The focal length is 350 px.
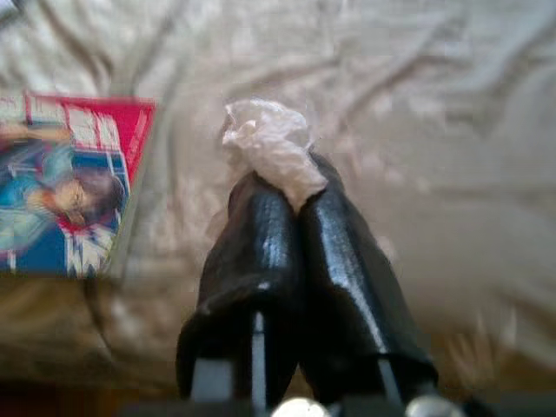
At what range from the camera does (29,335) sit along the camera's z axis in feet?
0.804

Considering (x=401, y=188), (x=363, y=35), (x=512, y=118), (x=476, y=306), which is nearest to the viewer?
(x=476, y=306)

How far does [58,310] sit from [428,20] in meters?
0.455

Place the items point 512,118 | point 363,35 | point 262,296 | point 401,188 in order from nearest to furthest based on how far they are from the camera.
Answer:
1. point 262,296
2. point 401,188
3. point 512,118
4. point 363,35

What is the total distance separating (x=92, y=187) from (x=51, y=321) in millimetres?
98

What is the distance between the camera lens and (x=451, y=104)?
329mm

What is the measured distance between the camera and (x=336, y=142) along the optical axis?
30.5 centimetres

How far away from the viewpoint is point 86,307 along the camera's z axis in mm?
243

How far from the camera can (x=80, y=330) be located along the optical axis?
9.59 inches

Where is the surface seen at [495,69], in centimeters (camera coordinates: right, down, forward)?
(22.4, -13.8, 35.4)

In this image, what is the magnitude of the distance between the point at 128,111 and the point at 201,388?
0.918ft

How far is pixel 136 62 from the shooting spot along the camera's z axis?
334 millimetres

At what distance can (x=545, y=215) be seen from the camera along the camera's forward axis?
0.894ft

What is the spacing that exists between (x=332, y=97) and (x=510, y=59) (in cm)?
20.0

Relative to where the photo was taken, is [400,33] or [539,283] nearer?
[539,283]

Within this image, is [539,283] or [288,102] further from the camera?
[288,102]

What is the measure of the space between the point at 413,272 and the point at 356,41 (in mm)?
254

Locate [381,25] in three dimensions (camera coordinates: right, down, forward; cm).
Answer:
(11.7, -19.9, 38.5)

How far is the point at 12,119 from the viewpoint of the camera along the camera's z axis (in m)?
0.285

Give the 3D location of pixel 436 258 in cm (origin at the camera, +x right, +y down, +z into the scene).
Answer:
(11.7, 4.0, 25.5)

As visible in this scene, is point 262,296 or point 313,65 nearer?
point 262,296

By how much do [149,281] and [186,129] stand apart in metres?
0.134

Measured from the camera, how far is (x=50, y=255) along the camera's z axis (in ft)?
0.766
